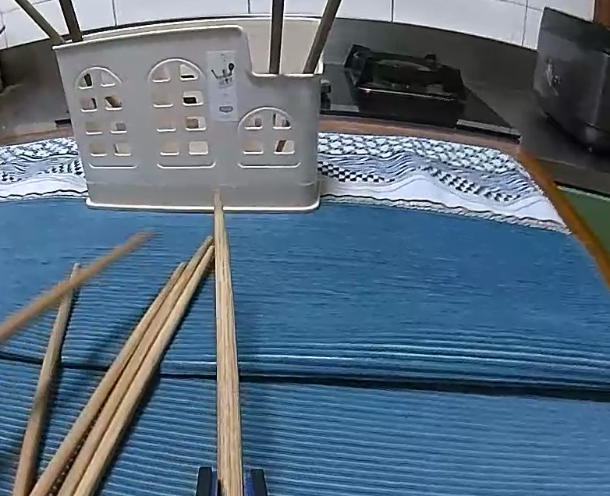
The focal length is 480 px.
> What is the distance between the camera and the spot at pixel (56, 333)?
23.6 centimeters
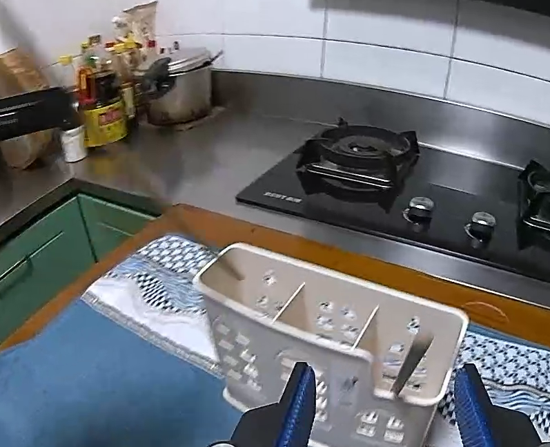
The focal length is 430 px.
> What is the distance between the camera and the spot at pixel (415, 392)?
25.7 centimeters
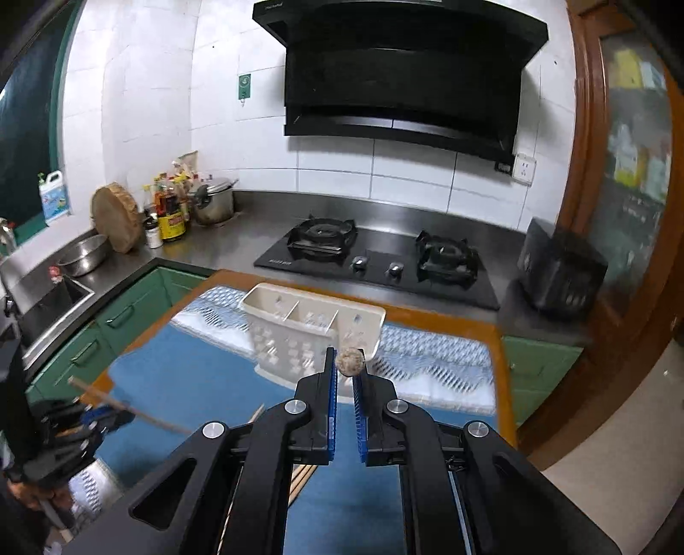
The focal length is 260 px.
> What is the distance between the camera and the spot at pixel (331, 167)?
102.3 centimeters
